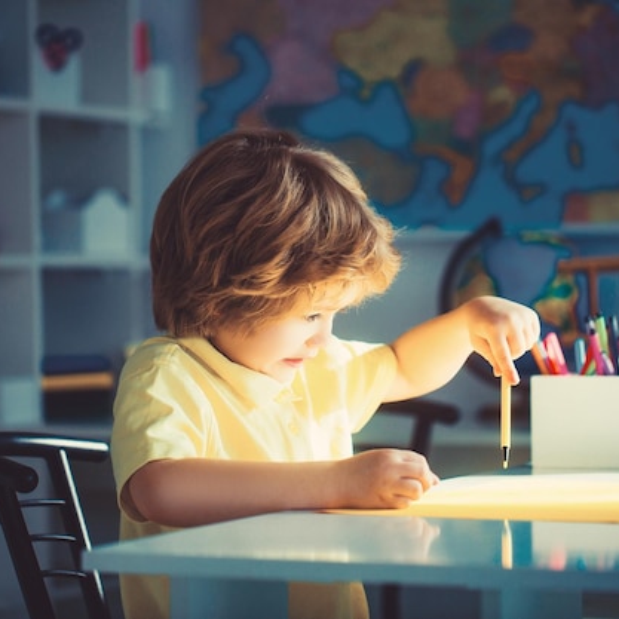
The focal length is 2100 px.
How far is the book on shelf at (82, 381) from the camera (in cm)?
350.2
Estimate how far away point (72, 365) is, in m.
3.519
